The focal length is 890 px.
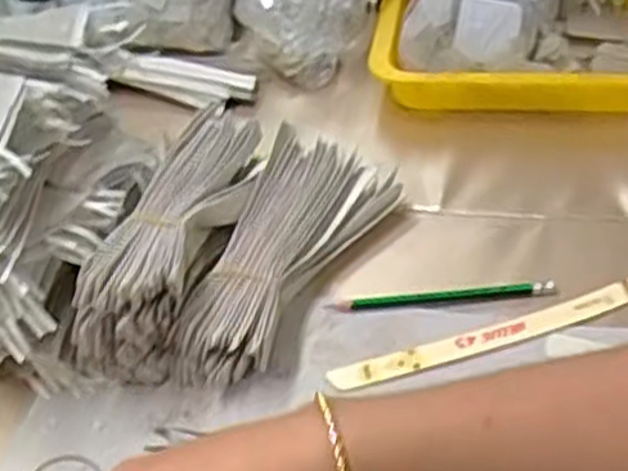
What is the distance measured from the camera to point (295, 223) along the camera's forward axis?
59.7cm

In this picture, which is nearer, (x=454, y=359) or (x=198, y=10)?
(x=454, y=359)

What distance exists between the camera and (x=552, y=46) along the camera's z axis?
0.745 meters

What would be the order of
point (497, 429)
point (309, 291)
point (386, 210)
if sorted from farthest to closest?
1. point (386, 210)
2. point (309, 291)
3. point (497, 429)

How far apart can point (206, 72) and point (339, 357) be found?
32.7 centimetres

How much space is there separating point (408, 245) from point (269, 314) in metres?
0.134

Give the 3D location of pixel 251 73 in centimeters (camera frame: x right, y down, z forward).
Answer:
(-5.6, -14.4, 79.6)

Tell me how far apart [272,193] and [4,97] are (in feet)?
0.621

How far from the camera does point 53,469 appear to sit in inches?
20.15

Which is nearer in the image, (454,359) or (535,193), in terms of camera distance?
(454,359)

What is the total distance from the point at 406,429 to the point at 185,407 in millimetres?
212

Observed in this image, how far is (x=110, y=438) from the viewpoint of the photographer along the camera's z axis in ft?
1.713

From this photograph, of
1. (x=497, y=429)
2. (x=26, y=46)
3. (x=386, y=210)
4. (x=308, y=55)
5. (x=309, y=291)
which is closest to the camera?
(x=497, y=429)

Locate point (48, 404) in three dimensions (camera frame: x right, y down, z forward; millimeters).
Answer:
(-165, 105, 547)

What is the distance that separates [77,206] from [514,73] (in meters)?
0.363

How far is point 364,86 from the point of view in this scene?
0.784 m

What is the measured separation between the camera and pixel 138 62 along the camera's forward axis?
772 mm

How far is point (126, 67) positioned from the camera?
77.0 centimetres

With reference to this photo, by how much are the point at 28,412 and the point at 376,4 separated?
0.470 metres

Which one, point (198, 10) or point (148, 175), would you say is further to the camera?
point (198, 10)

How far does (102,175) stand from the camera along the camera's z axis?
553 millimetres

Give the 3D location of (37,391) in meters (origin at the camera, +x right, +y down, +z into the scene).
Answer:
(-0.173, 0.098, 0.554)

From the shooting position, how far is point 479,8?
72.1cm
